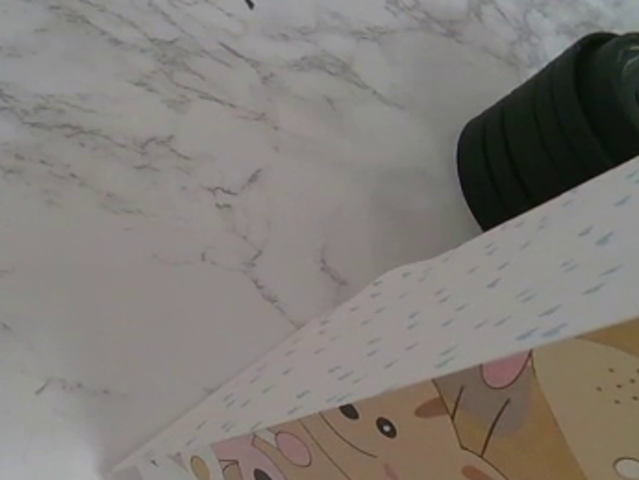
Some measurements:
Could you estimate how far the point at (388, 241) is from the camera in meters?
The point at (388, 241) has a depth from the camera of 0.331 m.
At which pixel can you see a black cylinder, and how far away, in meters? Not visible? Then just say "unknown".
(582, 123), 0.322 m
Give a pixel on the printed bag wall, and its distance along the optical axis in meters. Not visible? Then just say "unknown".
(526, 430), 0.092 m
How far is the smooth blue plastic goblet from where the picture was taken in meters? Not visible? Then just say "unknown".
unknown
